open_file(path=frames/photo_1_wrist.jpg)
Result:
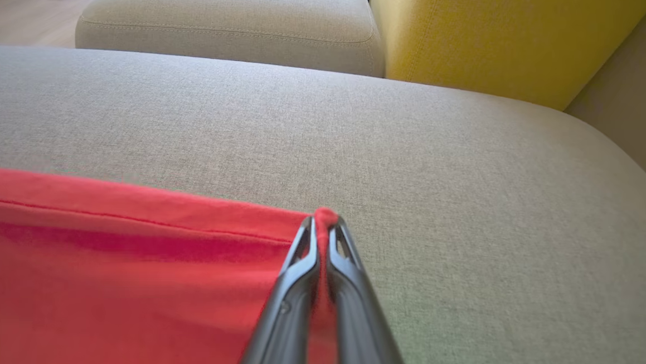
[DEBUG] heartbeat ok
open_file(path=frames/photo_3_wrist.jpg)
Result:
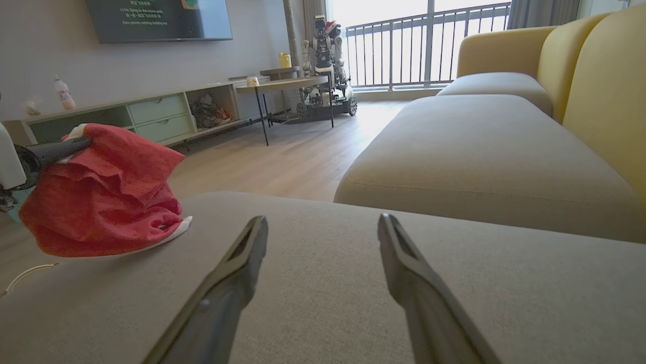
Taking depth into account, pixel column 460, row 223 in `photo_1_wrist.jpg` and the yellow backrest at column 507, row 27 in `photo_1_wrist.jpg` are twenty-nine centimetres apart.
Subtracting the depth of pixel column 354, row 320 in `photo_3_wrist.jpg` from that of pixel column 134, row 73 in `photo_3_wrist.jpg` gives one hundred seventy-one centimetres.
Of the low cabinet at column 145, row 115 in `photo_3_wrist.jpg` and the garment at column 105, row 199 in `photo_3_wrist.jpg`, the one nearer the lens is the garment.
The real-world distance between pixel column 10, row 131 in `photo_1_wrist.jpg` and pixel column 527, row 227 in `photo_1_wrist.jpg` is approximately thirty-nine centimetres.
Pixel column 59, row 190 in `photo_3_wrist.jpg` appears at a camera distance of thirty centimetres.
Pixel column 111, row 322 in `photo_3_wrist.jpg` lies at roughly twenty-five centimetres from the camera.
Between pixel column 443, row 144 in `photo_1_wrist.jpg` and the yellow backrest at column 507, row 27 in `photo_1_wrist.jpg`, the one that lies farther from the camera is the yellow backrest at column 507, row 27 in `photo_1_wrist.jpg`.
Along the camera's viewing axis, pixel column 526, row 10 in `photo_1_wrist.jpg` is thirty-one centimetres out.
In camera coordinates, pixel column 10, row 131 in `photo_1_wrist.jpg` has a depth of nineteen centimetres.
